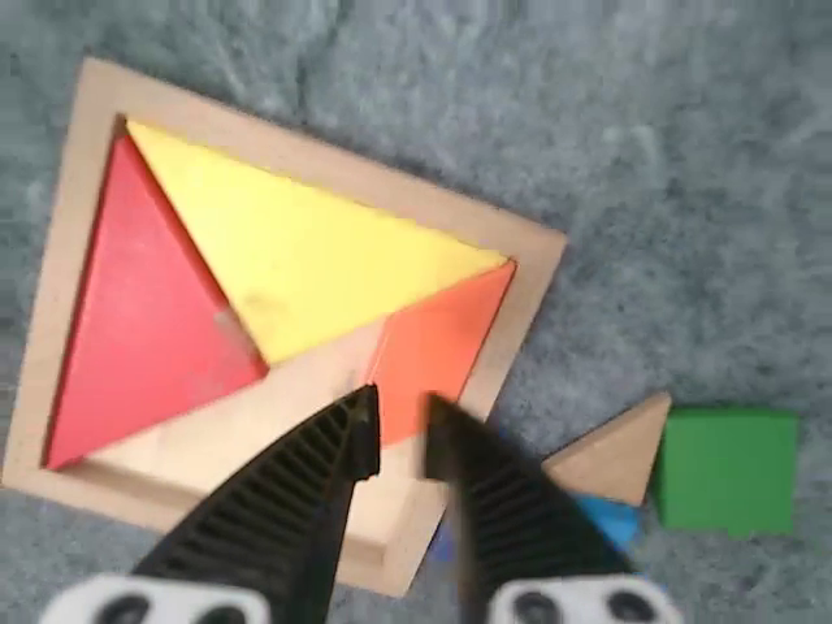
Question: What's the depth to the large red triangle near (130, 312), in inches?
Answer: Approx. 6.1 in.

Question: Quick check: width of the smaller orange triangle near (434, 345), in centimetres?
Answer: Approx. 2.6 cm.

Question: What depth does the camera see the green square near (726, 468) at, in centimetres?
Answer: Approx. 16.8 cm.

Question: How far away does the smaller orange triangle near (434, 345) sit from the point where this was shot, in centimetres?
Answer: Approx. 15.8 cm.

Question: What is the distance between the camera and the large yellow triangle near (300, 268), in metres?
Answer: Approx. 0.151 m.

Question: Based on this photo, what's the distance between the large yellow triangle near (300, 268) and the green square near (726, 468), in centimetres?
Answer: Approx. 13.1 cm.

